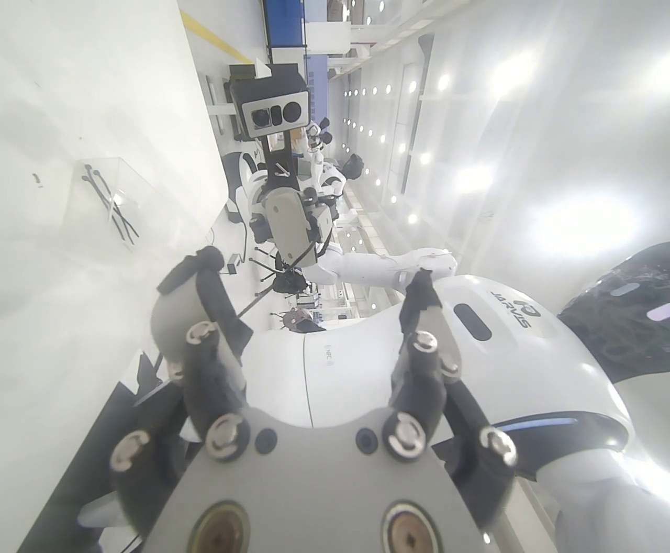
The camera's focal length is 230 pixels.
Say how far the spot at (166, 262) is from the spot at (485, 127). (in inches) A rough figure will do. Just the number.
204
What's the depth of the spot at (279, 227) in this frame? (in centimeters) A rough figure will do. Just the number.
19
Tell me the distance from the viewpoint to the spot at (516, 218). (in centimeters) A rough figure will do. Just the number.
366
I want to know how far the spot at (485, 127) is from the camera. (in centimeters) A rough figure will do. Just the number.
387
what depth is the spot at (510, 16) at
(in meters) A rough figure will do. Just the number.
3.41
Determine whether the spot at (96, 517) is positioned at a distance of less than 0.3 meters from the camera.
no
